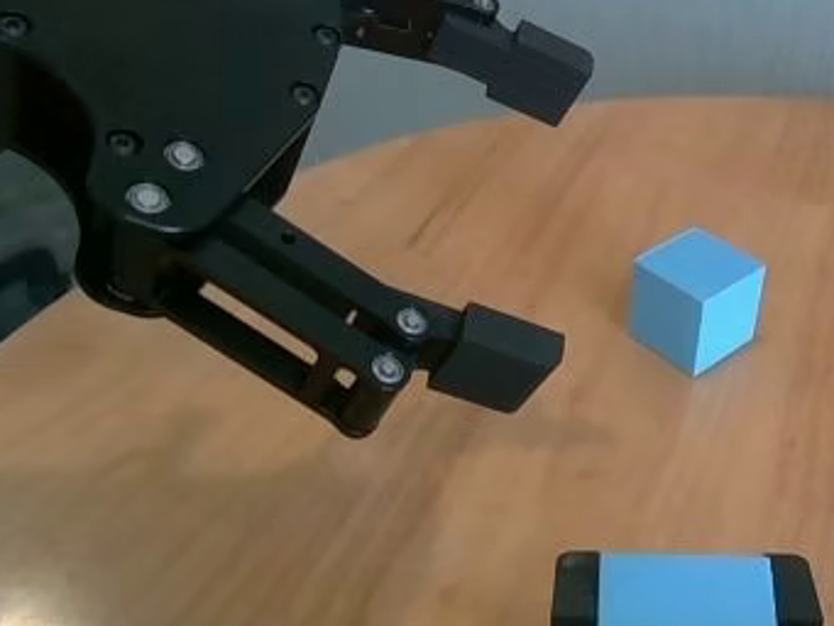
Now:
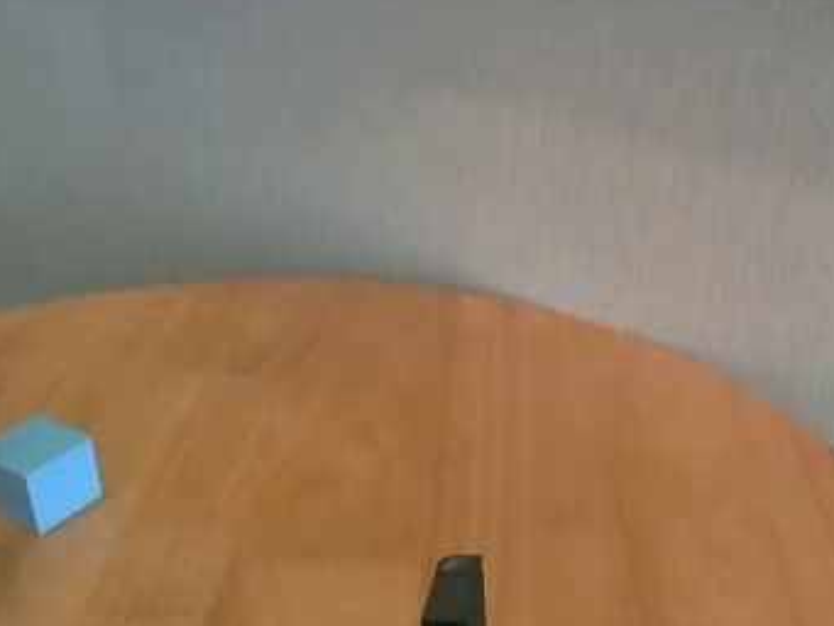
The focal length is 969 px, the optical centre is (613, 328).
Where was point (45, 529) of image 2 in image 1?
[699, 371]
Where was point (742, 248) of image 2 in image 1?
out of view
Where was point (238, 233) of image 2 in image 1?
[796, 48]
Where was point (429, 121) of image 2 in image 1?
out of view
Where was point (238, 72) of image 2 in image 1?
out of view
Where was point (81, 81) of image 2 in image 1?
out of view
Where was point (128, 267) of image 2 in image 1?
[648, 79]
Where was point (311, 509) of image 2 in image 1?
out of view
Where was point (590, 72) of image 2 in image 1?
out of view
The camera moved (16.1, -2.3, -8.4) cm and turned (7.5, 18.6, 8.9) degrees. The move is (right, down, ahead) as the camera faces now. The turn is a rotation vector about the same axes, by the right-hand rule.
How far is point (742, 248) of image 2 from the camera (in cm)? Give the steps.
In image 1: out of view, so can't triangulate
Depth by eye ≈ 52.5 cm
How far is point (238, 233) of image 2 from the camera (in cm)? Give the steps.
In image 1: (796, 48)
Lens distortion: small
Corrected for the turn = (796, 48) rotated by (-7.5, -18.6, -8.9) degrees = (444, 182)
Disparity in x = 444 - 238 = 206 px
Pixels from centre = 444 - 613 = -169 px
Depth = (focal length * move right - pixels from centre * move ahead) / disparity = (969 * 16.1 - (-169) * (-8.4)) / 206 = (15600.9 - 1419.6) / 206 = 14181.3 / 206 = 68.8 cm
